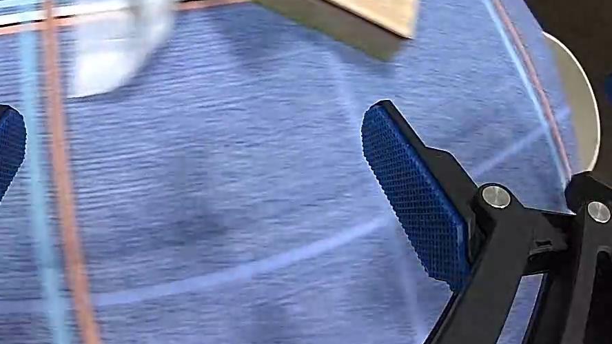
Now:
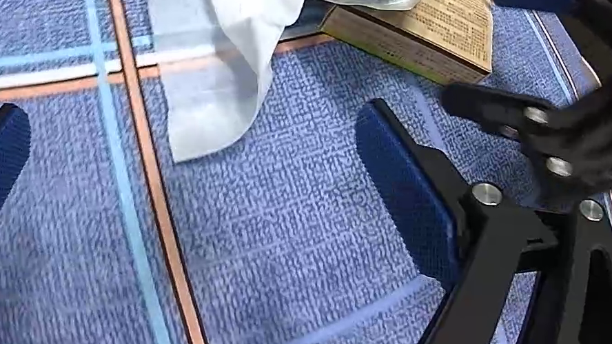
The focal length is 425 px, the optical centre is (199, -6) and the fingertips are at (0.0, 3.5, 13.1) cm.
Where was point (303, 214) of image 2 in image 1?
[190, 159]
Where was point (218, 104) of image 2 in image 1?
[119, 51]
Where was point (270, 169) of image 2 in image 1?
[162, 113]
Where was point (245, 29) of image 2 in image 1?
out of view
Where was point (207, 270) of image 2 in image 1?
[90, 199]
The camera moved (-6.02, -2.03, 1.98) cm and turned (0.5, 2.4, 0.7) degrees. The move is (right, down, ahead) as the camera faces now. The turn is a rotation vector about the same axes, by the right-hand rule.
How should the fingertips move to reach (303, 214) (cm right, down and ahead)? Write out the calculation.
In image 1: (190, 159)
Lens distortion: too large to triangulate
Estimated depth ≈ 17.5 cm
Right of the camera ≈ 4.9 cm
Down from the camera ≈ 10.2 cm
Offset = (right, down, depth) - fingertips = (4.9, 10.2, 17.5) - (0.0, 3.5, 13.1) = (4.9, 6.7, 4.4) cm
Between the fingers? no
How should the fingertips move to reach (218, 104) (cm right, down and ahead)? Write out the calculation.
In image 1: (119, 51)
Lens distortion: small
Without the rotation = (119, 51) rotated by (-0.5, -2.4, -0.7) degrees = (101, 56)
Parallax in x = 101 - 218 = -117 px
Pixels from centre = 101 - 199 = -98 px
Depth = (focal length * move right - pixels from centre * move ahead) / parallax = (425 * (-6.02) - (-98) * 1.98) / (-117) = (-2558.5 - (-194.04)) / (-117) = -2364.46 / (-117) = 20.2 cm
Right of the camera = (x - centre x) * depth / focal length = (218 - 199) * 20.2 / 425 = 0.9 cm
Down from the camera = (y - centre y) * depth / focal length = (104 - (-6)) * 20.2 / 425 = 5.2 cm
Offset = (right, down, depth) - fingertips = (0.9, 5.2, 20.2) - (0.0, 3.5, 13.1) = (0.9, 1.7, 7.1) cm
Between the fingers? no
